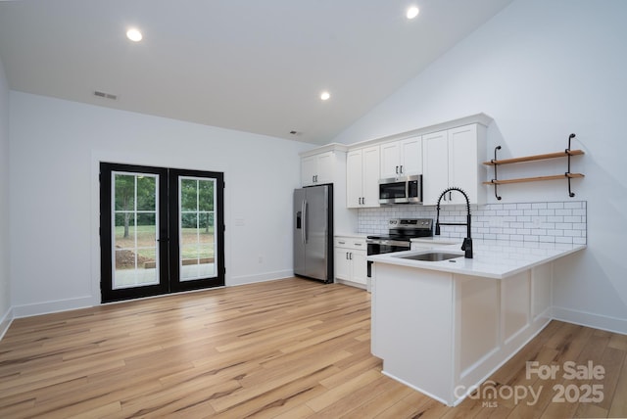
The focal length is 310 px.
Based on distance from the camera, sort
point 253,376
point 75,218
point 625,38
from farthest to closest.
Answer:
point 75,218 > point 625,38 > point 253,376

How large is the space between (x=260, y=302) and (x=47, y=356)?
2.21m

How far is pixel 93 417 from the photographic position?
183 cm

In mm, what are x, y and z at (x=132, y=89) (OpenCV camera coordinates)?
(-2274, -1510, 3877)

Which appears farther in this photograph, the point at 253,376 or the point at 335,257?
the point at 335,257

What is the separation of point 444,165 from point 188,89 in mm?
3555

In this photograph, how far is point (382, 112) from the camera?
5.31 metres

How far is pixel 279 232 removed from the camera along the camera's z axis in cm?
577

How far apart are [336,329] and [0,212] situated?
3.64m

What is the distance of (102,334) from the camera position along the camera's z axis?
3117 millimetres

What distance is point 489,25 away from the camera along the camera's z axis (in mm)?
3992

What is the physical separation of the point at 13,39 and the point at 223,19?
202 cm

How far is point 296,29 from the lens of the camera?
350 cm

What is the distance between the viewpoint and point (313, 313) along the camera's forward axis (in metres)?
3.70

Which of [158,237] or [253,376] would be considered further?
[158,237]

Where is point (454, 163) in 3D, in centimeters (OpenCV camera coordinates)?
(184, -60, 403)

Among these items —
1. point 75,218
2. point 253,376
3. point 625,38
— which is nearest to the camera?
point 253,376

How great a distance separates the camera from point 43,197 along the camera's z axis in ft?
12.3

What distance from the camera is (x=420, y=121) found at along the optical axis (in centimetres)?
476

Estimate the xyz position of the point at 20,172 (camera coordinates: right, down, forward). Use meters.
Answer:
(-3.45, -0.43, 3.62)

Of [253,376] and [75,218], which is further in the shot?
[75,218]

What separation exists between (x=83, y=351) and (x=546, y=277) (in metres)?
4.67

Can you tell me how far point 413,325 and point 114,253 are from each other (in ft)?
13.1
